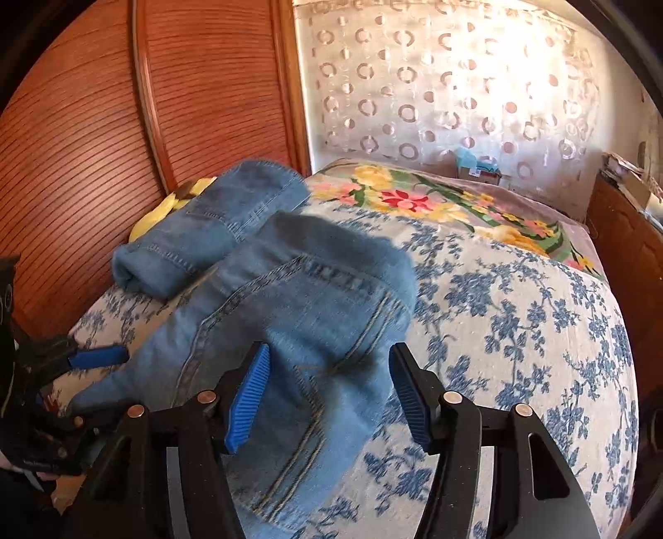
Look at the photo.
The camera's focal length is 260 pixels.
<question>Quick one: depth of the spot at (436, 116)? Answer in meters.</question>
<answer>about 1.50 meters</answer>
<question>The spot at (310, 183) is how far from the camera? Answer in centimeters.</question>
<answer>about 116 centimeters</answer>
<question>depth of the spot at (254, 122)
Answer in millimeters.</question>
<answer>about 950 millimeters</answer>
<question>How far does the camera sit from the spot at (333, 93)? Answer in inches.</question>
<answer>about 68 inches</answer>
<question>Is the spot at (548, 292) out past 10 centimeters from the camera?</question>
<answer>yes</answer>
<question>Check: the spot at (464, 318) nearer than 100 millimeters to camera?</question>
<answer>no</answer>
